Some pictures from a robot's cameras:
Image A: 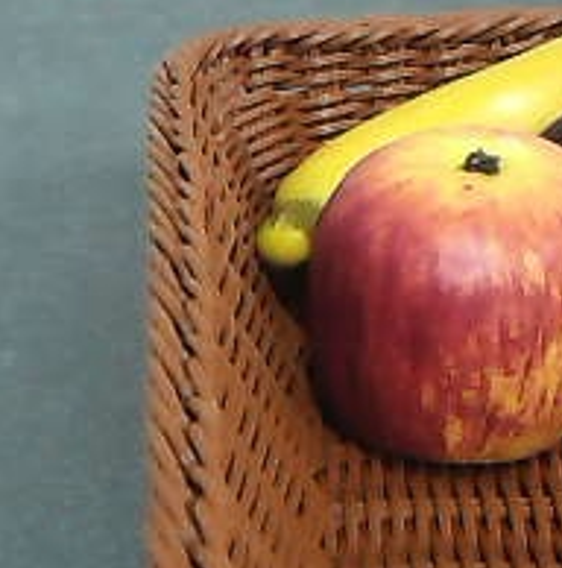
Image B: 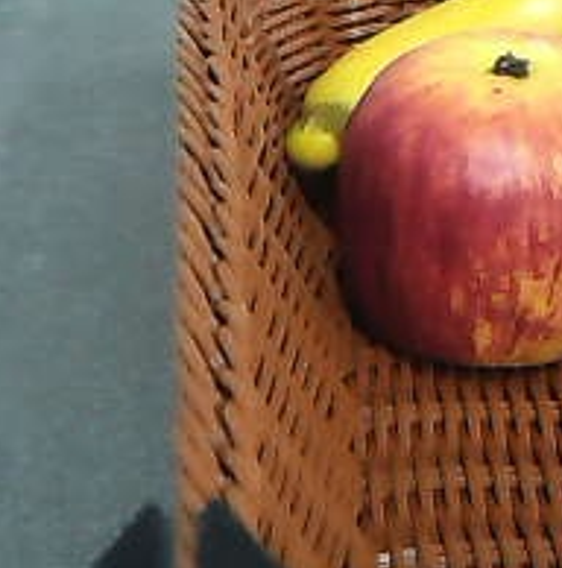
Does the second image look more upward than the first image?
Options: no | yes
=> no
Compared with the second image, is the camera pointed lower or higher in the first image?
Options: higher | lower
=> higher
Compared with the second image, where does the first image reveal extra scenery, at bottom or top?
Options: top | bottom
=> top
